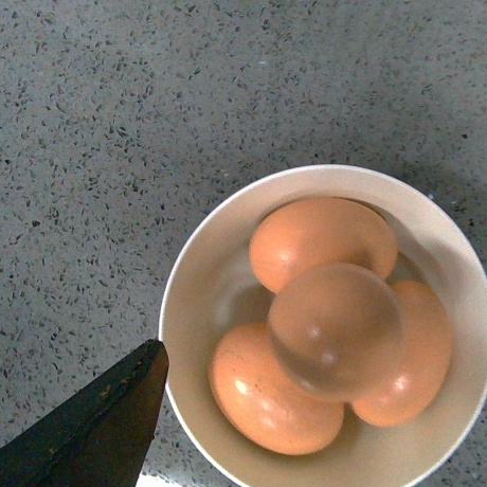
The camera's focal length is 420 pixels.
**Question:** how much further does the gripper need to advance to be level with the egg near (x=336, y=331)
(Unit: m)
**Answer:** 0.019 metres.

